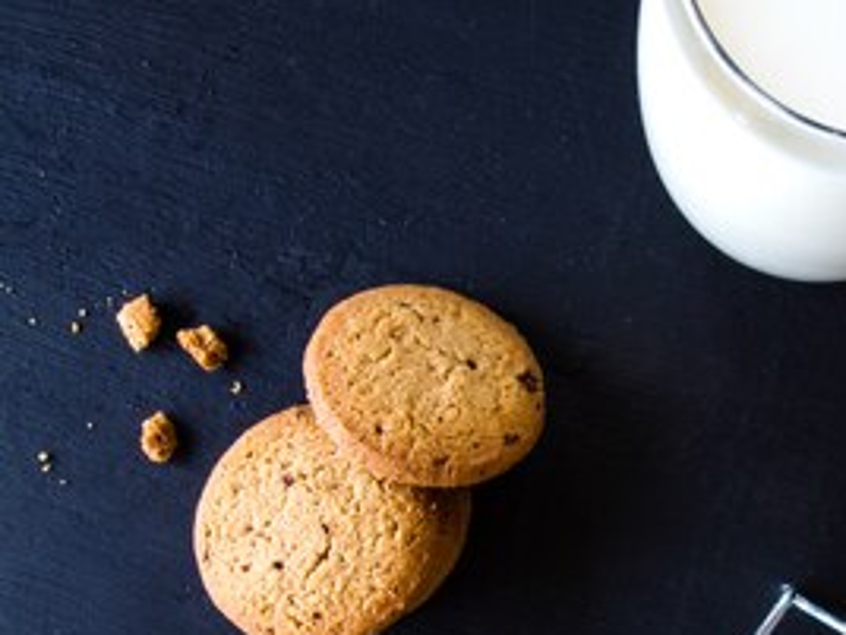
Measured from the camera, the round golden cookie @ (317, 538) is 63.4 cm away.
